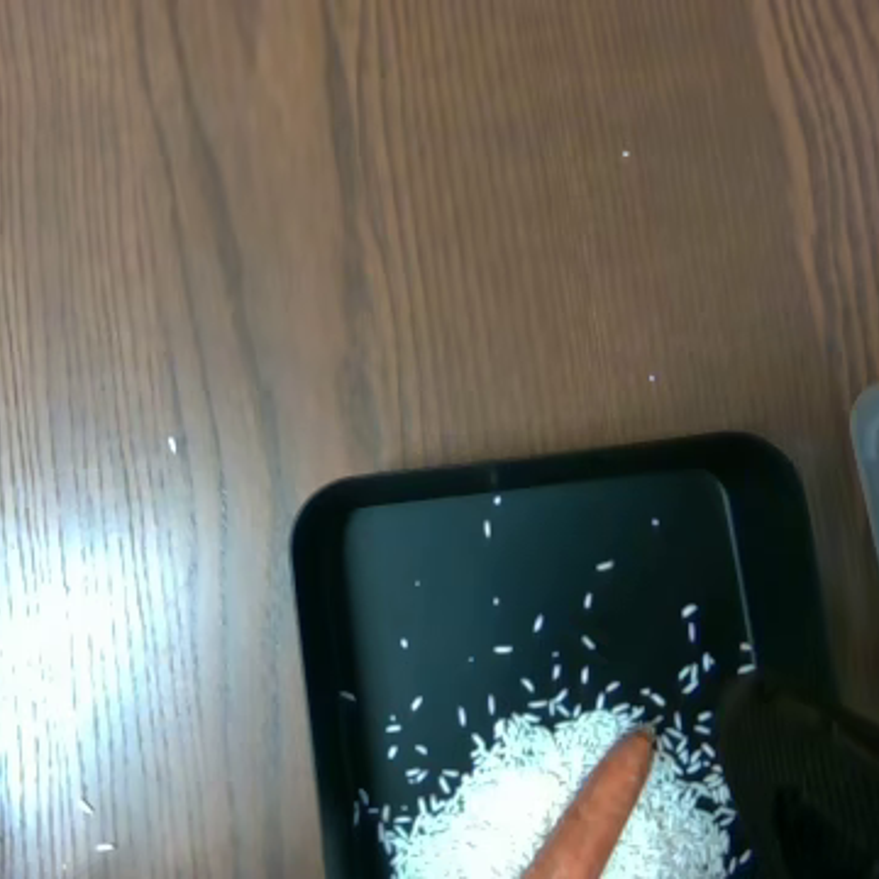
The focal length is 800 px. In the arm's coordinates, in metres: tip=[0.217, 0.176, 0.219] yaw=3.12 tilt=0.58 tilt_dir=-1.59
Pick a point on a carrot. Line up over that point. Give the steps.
Carrot: at (582, 843)
Spot straight below the gripper: (340, 595)
Error right in the image ≈ 0.090 m
Error up in the image ≈ -0.088 m
Image right, in the arm's axes = (cos(yaw), sin(yaw)) = (cos(3.12), sin(3.12)) = (-1.000, 0.022)
Image up, in the arm's axes = (-sin(yaw), cos(yaw)) = (-0.022, -1.000)
Move = error right × image right + error up × image up = 0.090 × (-1.000, 0.022) + (-0.088) × (-0.022, -1.000) = (-0.088, 0.090) m
New position = tip + move = (0.217, 0.176) + (-0.088, 0.090) = (0.129, 0.266) m
Length of the move = √((-0.088)² + 0.090²) = 0.126 m
Lined up before moving (within 0.02 m)? 0.126 ≥ 0.02, so no
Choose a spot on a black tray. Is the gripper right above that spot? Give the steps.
Black tray: at (680, 509)
Spot straight below the gripper: (340, 595)
Error right in the image ≈ 0.138 m
Error up in the image ≈ 0.035 m
Image right, in the arm's axes = (cos(yaw), sin(yaw)) = (cos(3.12), sin(3.12)) = (-1.000, 0.022)
Image up, in the arm's axes = (-sin(yaw), cos(yaw)) = (-0.022, -1.000)
Move = error right × image right + error up × image up = 0.138 × (-1.000, 0.022) + 0.035 × (-0.022, -1.000) = (-0.139, -0.032) m
New position = tip + move = (0.217, 0.176) + (-0.139, -0.032) = (0.078, 0.144) m
Length of the move = √((-0.139)² + (-0.032)²) = 0.143 m
Lined up (within 0.02 m)? 0.143 ≥ 0.02, so no
